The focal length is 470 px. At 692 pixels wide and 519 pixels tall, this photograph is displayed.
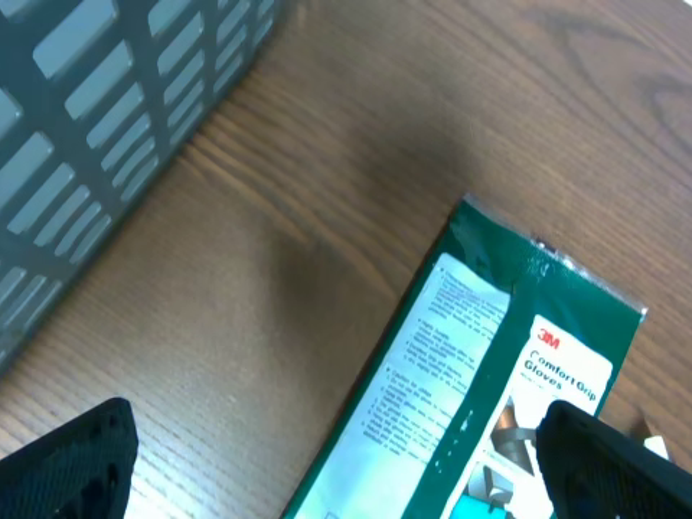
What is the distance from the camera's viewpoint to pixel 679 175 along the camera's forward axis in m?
0.352

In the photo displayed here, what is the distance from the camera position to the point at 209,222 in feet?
0.910

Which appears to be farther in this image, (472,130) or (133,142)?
(472,130)

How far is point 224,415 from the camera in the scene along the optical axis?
25.5 centimetres

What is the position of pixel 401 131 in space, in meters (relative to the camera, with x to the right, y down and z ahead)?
(0.037, -0.086, 0.316)

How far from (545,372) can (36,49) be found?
0.284 metres

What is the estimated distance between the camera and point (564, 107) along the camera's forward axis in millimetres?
346

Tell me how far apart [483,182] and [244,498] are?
0.798 ft

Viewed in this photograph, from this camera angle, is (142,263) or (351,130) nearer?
(142,263)

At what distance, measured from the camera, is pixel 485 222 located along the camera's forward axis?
0.309 meters

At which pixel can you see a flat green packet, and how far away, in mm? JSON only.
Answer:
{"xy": [490, 359], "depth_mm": 275}

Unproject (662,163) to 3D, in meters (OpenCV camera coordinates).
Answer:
(0.235, -0.071, 0.351)

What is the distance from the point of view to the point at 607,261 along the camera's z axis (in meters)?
0.324

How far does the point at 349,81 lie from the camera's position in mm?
317

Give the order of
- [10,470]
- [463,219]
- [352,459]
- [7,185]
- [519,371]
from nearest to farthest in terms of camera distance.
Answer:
[10,470] < [7,185] < [352,459] < [519,371] < [463,219]

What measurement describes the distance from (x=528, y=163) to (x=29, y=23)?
0.302m

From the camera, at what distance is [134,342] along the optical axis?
0.255 metres

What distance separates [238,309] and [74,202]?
0.118m
